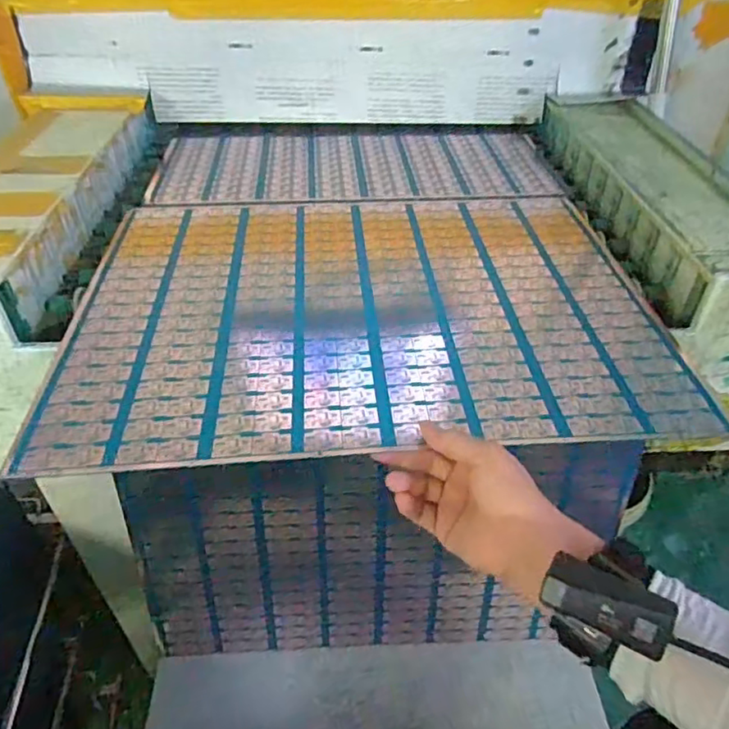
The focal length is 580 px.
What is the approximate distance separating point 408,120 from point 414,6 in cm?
18.2

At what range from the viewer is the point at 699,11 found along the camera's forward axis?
3.289ft

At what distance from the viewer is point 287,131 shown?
102.6cm

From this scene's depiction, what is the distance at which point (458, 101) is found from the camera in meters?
1.039

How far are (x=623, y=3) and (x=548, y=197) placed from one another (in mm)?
417

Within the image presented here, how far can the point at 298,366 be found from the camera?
55.2cm

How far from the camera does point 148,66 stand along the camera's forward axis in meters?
0.973

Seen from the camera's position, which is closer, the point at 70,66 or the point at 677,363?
the point at 677,363

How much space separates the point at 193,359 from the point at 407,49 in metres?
0.722

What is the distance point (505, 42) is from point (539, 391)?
75.1 centimetres

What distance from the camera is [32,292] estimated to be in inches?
25.05

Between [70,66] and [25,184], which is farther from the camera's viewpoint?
[70,66]

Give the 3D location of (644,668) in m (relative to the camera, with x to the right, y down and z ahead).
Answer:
(0.169, 0.182, 0.354)

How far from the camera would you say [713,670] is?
1.060 ft

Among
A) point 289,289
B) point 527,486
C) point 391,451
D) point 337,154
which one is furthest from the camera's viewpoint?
point 337,154

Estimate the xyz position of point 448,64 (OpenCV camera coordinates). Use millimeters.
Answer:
(147, -526, 1002)

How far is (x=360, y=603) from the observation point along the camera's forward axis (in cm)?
80.9

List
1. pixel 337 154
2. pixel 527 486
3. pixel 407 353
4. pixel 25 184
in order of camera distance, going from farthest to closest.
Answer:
pixel 337 154 > pixel 25 184 > pixel 407 353 > pixel 527 486

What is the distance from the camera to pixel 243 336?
23.12 inches

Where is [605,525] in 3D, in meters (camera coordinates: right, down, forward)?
(0.301, 0.199, 0.730)

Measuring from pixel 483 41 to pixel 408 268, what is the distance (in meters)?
0.555

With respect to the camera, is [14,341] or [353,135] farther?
[353,135]

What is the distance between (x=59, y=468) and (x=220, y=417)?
0.421 feet
